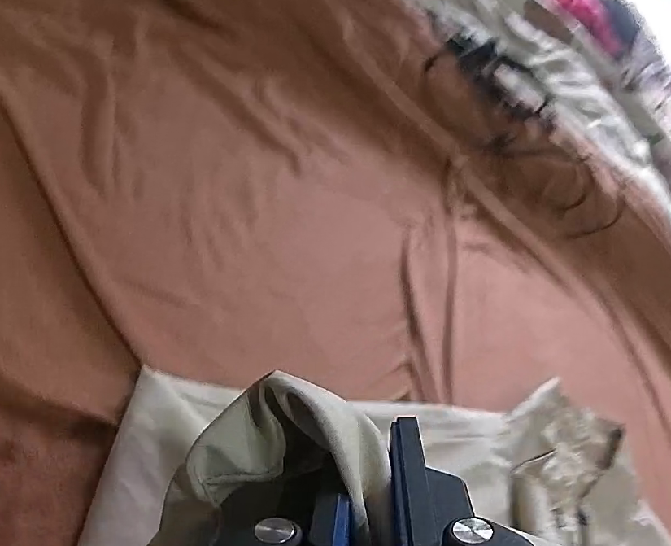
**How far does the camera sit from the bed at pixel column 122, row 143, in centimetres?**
34 cm.

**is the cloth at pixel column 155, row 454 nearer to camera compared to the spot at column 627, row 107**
Yes.

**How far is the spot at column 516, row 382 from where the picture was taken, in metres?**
0.43 m.

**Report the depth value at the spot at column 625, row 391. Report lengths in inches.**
22 in.

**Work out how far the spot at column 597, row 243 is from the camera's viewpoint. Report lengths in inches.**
28 in.

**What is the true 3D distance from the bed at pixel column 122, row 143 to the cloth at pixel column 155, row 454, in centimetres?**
24 cm.

